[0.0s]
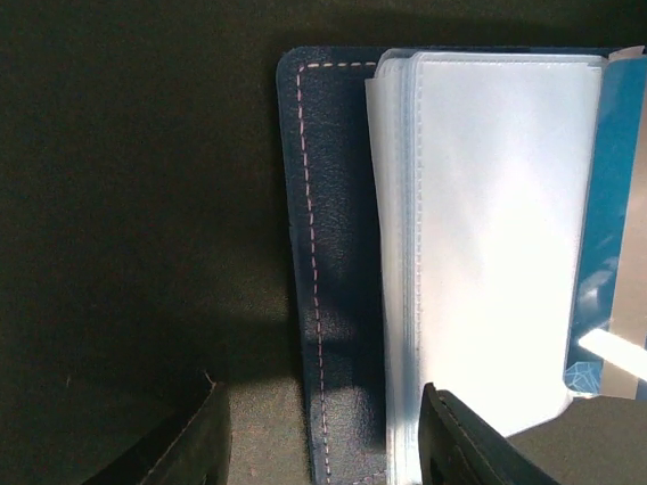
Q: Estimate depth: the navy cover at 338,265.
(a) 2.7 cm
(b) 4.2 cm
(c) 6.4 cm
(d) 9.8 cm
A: d
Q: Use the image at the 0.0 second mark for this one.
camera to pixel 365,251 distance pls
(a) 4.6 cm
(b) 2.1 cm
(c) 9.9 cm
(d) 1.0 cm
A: c
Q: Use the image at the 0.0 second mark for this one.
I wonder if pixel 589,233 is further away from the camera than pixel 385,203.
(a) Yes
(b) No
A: a
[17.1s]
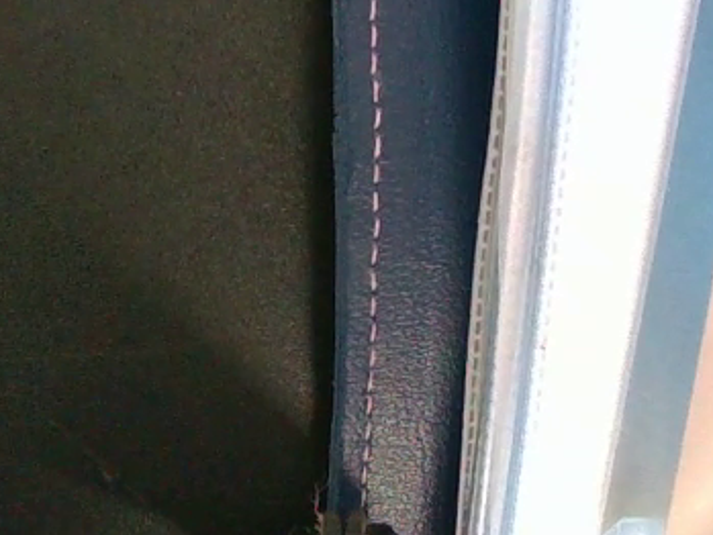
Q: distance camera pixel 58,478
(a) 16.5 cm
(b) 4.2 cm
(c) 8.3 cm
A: c
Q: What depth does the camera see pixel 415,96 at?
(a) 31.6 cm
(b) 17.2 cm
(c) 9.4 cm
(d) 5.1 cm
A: c
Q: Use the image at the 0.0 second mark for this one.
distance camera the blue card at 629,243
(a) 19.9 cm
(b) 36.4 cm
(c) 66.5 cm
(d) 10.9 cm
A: d
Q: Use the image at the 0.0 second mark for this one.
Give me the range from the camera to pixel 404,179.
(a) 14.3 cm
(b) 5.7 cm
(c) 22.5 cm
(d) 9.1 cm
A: d
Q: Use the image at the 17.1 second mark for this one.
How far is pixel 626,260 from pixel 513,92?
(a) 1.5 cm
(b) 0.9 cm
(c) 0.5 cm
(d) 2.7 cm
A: d
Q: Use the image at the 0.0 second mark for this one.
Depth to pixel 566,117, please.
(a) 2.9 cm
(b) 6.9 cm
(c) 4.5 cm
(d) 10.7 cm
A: d
